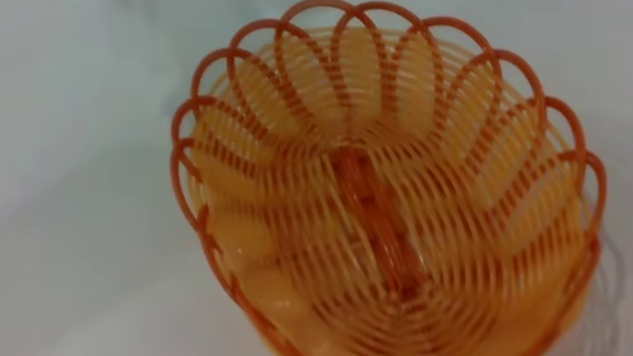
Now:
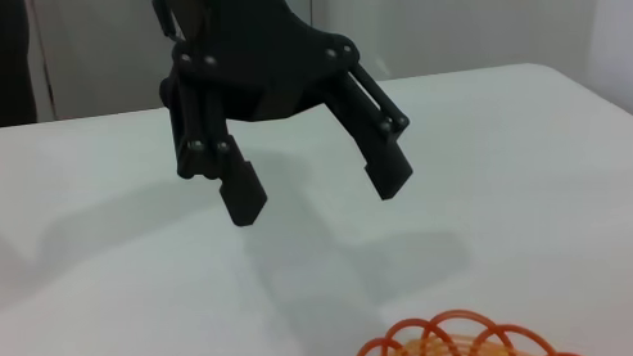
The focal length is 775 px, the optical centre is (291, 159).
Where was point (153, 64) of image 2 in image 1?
out of view
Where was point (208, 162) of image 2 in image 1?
moved
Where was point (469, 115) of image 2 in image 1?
out of view
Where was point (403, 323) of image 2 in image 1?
[249, 27]
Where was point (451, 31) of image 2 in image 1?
out of view
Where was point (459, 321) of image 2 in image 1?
[335, 22]
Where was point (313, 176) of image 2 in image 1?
out of view
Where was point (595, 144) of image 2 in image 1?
out of view
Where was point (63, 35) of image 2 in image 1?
out of view
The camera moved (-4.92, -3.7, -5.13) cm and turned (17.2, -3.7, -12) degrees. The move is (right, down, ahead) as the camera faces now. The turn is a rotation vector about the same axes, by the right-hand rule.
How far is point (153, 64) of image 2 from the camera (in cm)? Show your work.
Match in image 1: out of view, so can't triangulate
Estimated depth ≈ 201.1 cm
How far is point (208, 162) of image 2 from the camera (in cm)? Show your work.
Match in image 1: it moved, so can't triangulate
Estimated depth ≈ 32.7 cm
